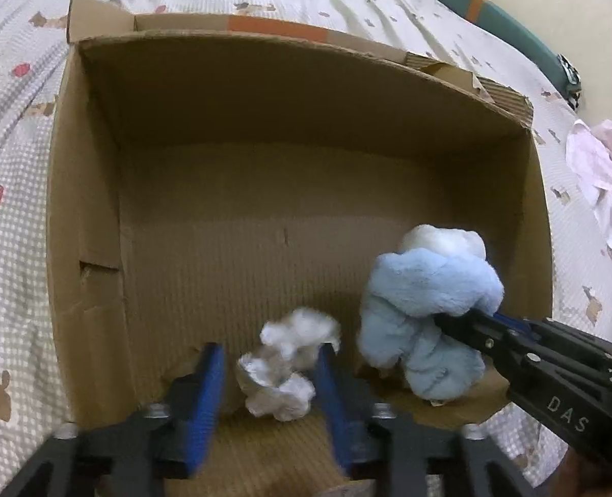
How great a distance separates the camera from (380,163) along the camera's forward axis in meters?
0.243

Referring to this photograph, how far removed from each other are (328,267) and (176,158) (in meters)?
0.125

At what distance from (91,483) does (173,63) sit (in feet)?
0.493

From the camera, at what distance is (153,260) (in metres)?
0.172

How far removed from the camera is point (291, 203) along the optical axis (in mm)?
210

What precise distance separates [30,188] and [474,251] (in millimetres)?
329

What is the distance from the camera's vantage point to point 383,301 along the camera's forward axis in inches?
6.54

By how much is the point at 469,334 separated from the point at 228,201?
0.525 feet

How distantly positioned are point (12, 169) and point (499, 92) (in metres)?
0.432

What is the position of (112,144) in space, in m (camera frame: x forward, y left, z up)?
(0.144, 0.105, 0.060)

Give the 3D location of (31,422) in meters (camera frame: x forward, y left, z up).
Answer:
(0.114, 0.167, -0.106)

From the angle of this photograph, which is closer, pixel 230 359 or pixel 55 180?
pixel 55 180

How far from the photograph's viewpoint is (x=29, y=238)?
169 mm

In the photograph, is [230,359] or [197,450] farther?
[230,359]

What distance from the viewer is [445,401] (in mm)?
162

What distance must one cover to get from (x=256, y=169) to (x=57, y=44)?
352mm

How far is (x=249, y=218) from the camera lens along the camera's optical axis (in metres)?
0.198

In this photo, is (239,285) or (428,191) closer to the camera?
(239,285)

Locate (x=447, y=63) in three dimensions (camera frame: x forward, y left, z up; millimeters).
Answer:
(255, -147, 187)

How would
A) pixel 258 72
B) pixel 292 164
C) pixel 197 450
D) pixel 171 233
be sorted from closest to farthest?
pixel 197 450 < pixel 258 72 < pixel 171 233 < pixel 292 164

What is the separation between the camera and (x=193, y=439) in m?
0.067

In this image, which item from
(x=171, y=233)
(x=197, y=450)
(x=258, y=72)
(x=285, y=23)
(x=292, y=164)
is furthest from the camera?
(x=285, y=23)

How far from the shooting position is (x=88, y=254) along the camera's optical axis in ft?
0.344
